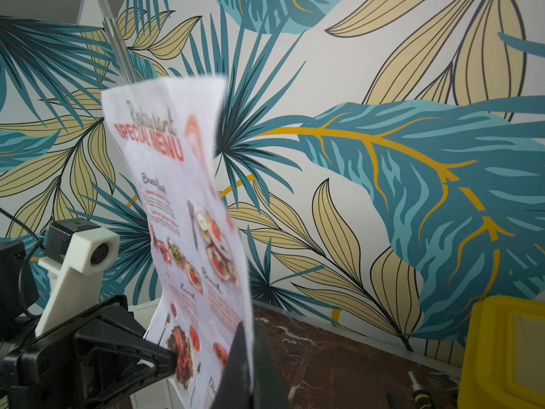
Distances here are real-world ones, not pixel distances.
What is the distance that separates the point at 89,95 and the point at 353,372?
0.96 meters

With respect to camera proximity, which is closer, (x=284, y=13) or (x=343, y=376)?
(x=284, y=13)

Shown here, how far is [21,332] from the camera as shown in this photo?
0.18 metres

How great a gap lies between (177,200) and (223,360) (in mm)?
84

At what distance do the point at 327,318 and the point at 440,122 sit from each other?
473mm

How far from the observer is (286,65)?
0.45 metres

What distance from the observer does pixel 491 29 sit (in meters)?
0.30

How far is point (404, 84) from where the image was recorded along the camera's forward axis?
36.1cm

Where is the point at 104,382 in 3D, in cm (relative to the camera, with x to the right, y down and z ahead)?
(-13.8, 13.6, 17.6)

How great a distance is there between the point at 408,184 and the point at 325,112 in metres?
0.18

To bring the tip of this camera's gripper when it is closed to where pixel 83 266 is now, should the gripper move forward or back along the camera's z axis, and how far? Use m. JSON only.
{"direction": "forward", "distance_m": 0.073}

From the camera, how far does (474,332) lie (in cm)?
31.5

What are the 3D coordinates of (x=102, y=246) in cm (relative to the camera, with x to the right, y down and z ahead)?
(-14.5, 3.3, 18.1)

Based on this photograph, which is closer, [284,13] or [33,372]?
[33,372]

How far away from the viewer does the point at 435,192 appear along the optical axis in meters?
0.39

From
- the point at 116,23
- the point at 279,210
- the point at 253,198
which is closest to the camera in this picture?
the point at 279,210

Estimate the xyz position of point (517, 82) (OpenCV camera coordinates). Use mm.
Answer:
(286, -134, 301)

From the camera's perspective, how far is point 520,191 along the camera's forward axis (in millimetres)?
333

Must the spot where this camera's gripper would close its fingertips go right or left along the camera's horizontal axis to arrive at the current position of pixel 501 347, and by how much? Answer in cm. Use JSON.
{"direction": "right", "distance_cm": 25.0}

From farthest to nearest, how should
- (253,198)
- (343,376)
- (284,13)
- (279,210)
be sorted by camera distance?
1. (253,198)
2. (279,210)
3. (343,376)
4. (284,13)

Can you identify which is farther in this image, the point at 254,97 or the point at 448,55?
the point at 254,97

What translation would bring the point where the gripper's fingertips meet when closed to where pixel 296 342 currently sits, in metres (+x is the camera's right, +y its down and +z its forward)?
(0.063, 0.262, 0.474)

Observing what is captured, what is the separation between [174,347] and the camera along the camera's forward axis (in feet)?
0.57

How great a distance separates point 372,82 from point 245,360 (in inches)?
16.44

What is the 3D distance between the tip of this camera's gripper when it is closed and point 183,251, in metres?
0.06

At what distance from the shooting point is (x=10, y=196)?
0.50 m

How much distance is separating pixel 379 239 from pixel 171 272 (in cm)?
41.6
